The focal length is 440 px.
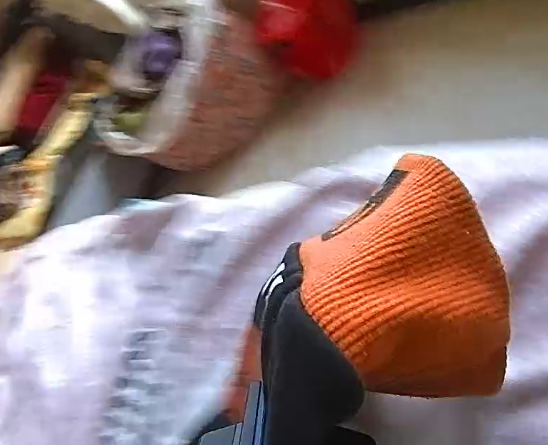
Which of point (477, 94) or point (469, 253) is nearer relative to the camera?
point (469, 253)

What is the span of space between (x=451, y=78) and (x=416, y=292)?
1.036m

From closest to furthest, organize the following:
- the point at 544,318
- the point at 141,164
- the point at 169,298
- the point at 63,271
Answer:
the point at 544,318 < the point at 169,298 < the point at 63,271 < the point at 141,164

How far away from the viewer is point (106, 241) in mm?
349

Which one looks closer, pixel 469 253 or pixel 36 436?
pixel 469 253

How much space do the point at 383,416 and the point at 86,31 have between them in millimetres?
1642

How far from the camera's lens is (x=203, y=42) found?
1.111m

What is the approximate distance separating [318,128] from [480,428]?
3.589ft

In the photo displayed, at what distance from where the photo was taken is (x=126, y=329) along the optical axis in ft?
0.792

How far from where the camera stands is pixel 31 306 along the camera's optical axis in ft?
1.318

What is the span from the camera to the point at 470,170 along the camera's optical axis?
15.8 cm

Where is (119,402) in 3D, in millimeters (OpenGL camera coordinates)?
(-83, -93, -208)

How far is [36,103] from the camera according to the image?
1322 mm

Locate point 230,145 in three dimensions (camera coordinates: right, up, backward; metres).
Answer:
(-0.127, 0.228, -1.273)

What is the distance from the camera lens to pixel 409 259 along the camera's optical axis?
8.2cm

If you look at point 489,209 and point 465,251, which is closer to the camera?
point 465,251

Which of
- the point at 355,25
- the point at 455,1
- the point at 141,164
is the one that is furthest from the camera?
the point at 141,164

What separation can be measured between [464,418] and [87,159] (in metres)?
1.495

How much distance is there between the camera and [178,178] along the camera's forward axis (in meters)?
1.409

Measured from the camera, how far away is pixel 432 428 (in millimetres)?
112

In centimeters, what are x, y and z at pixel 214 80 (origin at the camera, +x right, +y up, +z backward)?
(-16.2, 39.3, -115.5)

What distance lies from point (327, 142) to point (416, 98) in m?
0.250

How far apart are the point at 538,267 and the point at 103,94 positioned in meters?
1.581
